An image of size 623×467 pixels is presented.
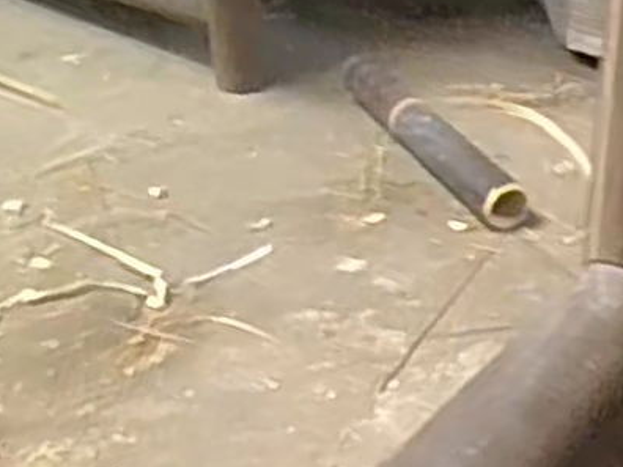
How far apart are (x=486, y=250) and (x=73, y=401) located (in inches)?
19.27

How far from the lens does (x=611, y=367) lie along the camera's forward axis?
45.2 centimetres

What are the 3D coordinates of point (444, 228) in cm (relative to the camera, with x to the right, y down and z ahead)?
(16.0, -0.6, 139.5)

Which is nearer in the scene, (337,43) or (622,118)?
(622,118)

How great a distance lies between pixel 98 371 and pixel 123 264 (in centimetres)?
19.9

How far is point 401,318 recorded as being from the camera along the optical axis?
1.256m

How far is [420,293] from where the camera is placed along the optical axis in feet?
4.217

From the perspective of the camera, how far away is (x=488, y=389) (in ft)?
1.431

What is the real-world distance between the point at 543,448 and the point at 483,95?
4.181 ft

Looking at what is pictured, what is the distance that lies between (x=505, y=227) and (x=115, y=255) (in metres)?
0.455

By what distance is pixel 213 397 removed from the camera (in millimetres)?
1171

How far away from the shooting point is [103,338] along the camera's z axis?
1.235 m

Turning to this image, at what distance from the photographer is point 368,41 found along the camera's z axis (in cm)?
192.3

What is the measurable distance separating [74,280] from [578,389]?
3.206 ft

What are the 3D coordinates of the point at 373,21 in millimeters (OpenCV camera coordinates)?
(103, -351, 1923)

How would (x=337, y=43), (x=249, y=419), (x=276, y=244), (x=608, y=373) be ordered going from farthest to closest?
(x=337, y=43) → (x=276, y=244) → (x=249, y=419) → (x=608, y=373)

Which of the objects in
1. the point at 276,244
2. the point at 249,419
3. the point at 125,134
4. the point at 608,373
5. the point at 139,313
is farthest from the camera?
the point at 125,134

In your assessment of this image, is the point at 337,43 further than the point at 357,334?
Yes

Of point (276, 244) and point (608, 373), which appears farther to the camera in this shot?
point (276, 244)

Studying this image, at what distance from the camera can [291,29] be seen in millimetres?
1769

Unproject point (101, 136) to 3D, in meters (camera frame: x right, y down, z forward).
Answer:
(-0.283, -0.133, 1.617)

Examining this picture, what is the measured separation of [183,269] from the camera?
1364 mm

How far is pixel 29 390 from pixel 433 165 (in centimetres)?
56.9
